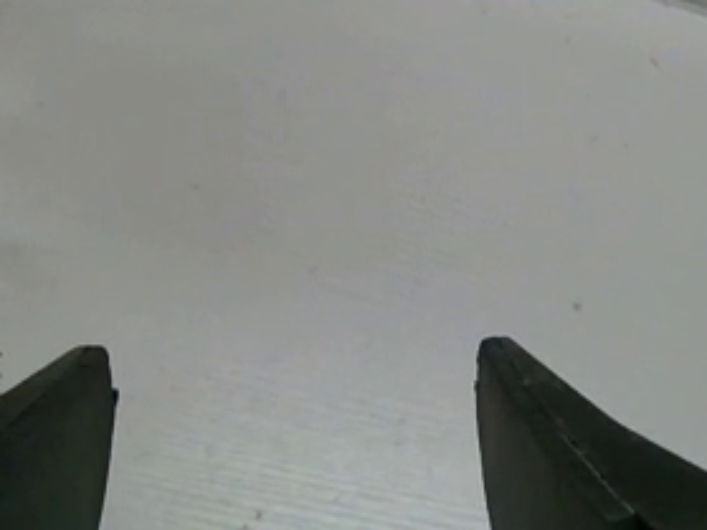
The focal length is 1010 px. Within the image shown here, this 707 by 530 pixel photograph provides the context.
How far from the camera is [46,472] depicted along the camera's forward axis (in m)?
0.113

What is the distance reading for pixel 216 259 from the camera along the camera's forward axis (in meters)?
0.418

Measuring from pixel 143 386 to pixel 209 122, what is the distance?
11.9 centimetres

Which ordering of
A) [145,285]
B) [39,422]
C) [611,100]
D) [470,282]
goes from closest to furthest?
[39,422]
[145,285]
[470,282]
[611,100]

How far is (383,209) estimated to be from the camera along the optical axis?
1.437 feet

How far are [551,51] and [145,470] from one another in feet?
0.879

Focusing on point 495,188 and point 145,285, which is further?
point 495,188

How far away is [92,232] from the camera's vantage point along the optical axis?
41.2cm

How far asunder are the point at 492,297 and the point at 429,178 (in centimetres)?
6.0

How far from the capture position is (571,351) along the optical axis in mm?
434

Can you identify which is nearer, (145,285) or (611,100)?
(145,285)

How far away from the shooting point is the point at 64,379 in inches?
4.95

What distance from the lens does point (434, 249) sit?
437 millimetres

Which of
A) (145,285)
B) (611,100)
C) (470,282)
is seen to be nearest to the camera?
(145,285)

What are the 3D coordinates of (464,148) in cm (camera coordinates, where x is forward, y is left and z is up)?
(45.4, -5.0, 5.3)

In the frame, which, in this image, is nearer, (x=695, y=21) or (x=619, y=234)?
(x=619, y=234)

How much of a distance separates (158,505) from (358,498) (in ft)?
0.256

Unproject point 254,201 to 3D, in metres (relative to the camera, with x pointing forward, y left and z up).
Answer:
(0.428, 0.042, 0.027)

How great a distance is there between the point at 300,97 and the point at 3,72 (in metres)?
0.129

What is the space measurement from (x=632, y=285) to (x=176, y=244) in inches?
7.92

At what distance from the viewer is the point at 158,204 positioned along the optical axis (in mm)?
420

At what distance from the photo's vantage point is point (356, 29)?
1.519 feet

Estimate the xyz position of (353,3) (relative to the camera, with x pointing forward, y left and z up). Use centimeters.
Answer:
(46.7, 0.0, 12.3)
